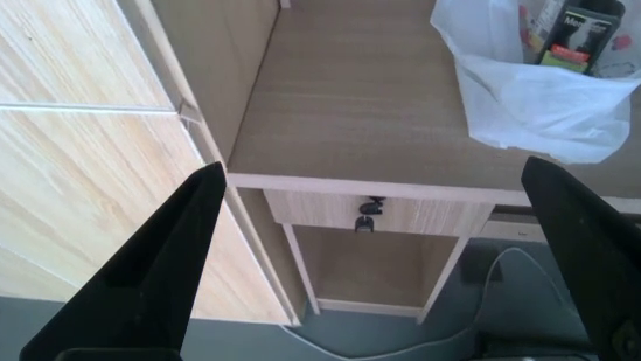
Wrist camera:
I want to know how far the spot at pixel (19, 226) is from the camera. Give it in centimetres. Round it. about 59 centimetres
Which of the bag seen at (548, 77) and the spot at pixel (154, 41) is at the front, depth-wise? the spot at pixel (154, 41)
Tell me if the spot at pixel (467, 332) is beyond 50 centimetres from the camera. yes
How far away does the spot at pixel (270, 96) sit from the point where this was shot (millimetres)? about 504 millimetres
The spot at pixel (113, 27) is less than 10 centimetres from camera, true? no
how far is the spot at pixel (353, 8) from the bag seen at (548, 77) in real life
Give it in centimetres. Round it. about 34 centimetres
